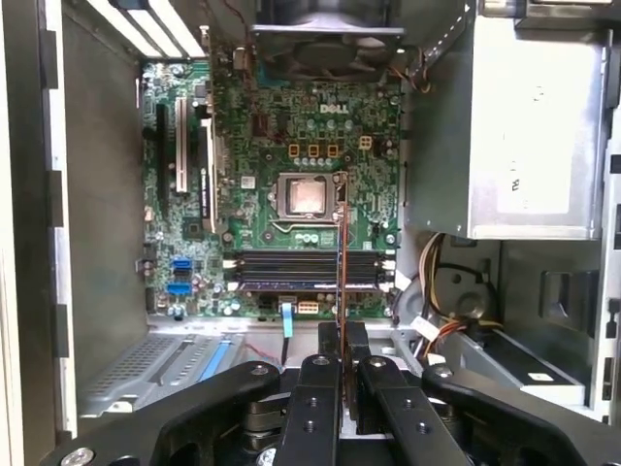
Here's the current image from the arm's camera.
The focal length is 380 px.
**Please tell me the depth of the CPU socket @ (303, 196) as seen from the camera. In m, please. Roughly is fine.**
0.36

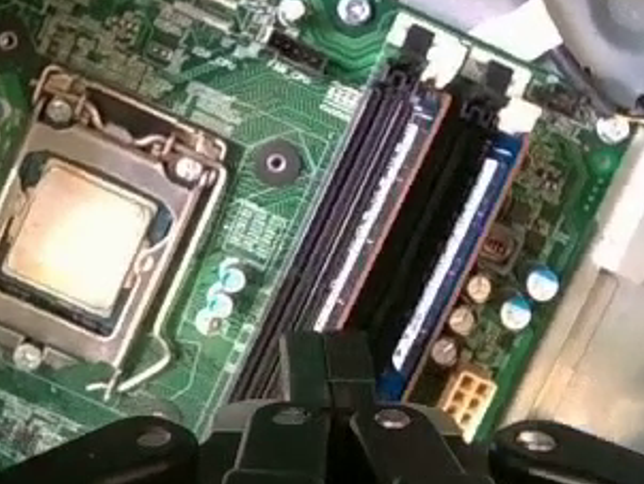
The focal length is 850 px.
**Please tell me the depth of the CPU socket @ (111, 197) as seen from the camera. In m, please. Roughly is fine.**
0.21

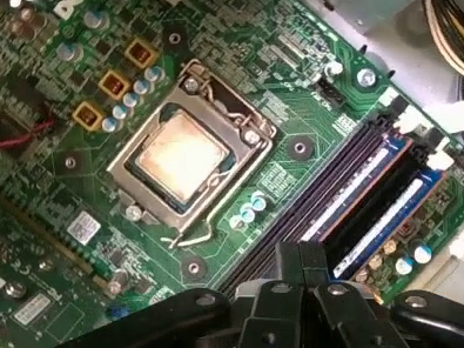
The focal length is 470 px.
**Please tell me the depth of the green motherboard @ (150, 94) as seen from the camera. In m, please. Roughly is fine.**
0.21

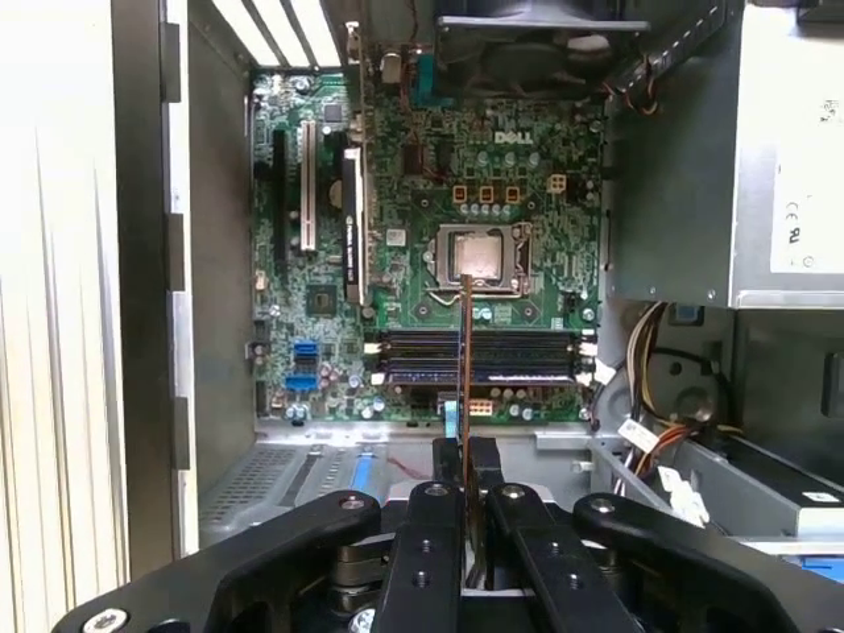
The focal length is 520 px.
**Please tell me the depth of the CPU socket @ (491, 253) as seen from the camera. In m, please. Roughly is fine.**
0.36

